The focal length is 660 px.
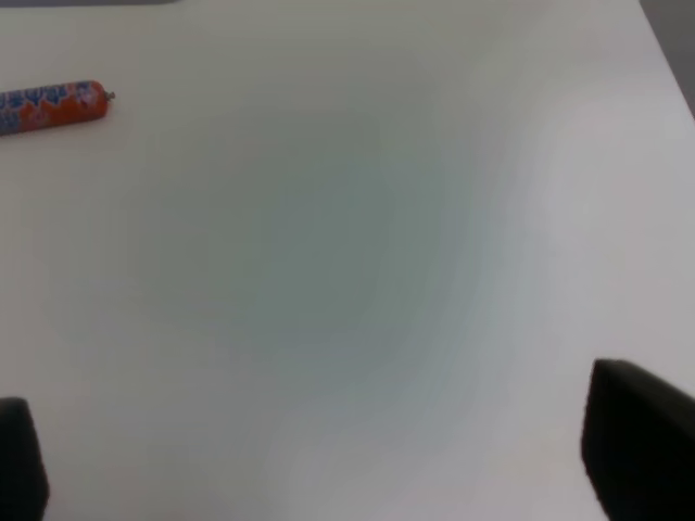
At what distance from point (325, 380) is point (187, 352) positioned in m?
0.084

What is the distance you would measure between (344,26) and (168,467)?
0.388 m

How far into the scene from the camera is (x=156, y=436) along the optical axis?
0.367 metres

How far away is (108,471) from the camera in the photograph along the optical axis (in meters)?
0.356

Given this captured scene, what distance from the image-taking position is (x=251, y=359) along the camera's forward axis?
1.290 ft

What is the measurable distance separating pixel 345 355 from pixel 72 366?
0.522 ft

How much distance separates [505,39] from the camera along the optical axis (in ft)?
1.840

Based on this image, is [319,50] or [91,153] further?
[319,50]

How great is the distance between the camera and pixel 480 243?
1.453ft

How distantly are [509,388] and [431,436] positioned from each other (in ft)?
0.182

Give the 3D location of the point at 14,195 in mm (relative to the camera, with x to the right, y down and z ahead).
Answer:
(-233, -54, 462)

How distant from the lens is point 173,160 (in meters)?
0.481

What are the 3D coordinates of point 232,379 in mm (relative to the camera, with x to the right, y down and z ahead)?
(-70, 61, 386)

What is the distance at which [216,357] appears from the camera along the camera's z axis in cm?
39.4

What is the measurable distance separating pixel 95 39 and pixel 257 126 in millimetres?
174

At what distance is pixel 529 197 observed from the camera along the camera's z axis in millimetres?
466

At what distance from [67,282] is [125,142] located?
4.82 inches

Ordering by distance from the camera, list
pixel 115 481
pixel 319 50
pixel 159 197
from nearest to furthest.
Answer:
pixel 115 481, pixel 159 197, pixel 319 50

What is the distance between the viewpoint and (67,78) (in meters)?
0.528

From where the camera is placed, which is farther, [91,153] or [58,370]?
[91,153]

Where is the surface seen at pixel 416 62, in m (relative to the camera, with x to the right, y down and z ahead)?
(0.051, -0.172, 0.543)

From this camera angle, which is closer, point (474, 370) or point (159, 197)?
point (474, 370)

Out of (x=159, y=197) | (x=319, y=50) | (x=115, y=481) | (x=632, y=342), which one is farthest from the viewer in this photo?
(x=319, y=50)
